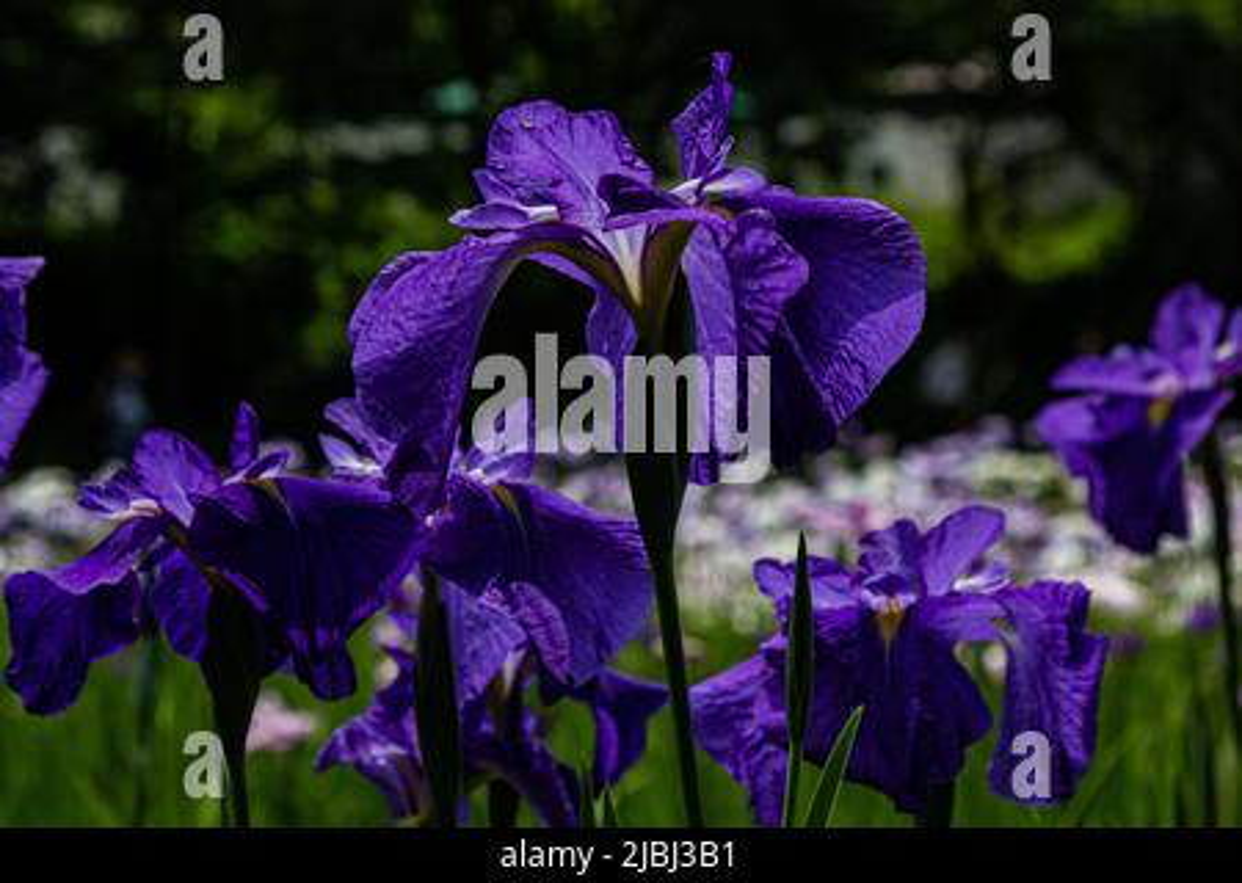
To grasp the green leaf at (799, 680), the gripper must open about 0.8cm.
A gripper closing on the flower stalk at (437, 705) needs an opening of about 1.2cm.
